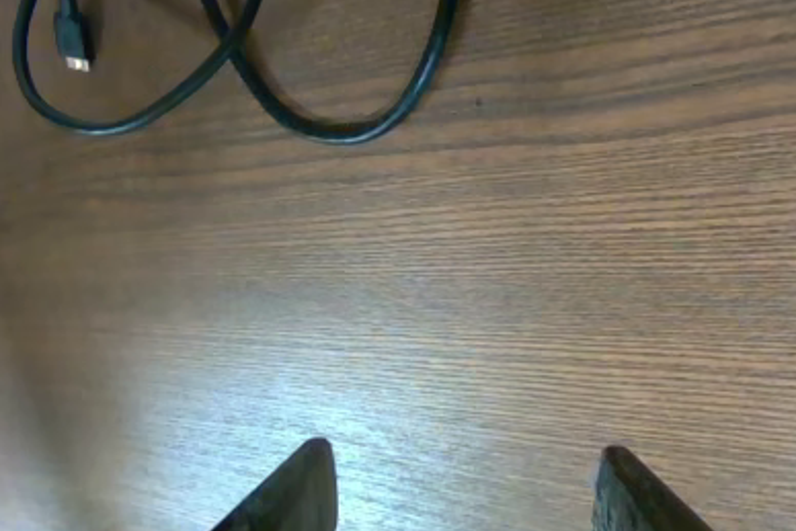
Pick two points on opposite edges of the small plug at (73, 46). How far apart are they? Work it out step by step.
True size ≈ 2.6 cm
Edge pixels: (70, 12), (76, 69)
Size in pixels = √((76 − 70)² + (69 − 12)²) = 57 px
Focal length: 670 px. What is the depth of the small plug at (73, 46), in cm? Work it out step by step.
Distance from the camera = focal length × true size ÷ size in pixels = 670 × 2.6 ÷ 57 = 30.6 cm
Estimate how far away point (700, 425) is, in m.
0.204
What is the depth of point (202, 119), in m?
0.291
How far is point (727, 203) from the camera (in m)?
0.188
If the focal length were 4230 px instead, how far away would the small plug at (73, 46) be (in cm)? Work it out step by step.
Distance from the camera = focal length × true size ÷ size in pixels = 4230 × 2.6 ÷ 57 = 192.9 cm
